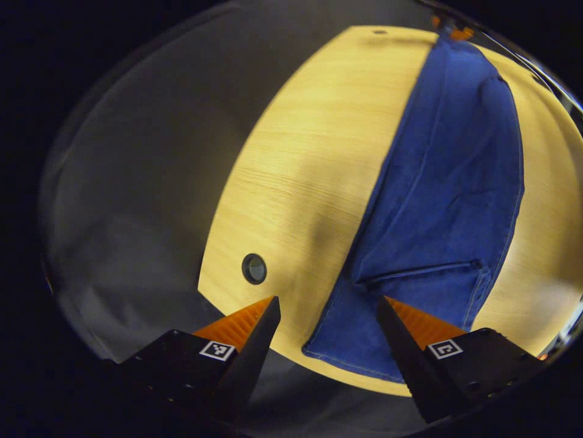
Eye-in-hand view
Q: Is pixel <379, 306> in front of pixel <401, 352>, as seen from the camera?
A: no
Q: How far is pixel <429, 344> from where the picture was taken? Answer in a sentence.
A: From where the picture was taken, pixel <429, 344> is about 2.4 in away.
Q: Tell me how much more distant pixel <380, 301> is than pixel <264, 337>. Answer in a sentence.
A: The camera's distance to pixel <380, 301> is greater than its distance to pixel <264, 337> by 1.1 in.
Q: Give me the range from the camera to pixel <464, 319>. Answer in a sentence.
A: From the look of it, pixel <464, 319> is 3.9 in from the camera.
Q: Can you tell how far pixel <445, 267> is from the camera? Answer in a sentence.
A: The depth of pixel <445, 267> is 4.7 in.
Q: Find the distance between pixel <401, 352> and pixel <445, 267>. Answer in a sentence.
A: The Euclidean distance from pixel <401, 352> to pixel <445, 267> measures 3.7 in.
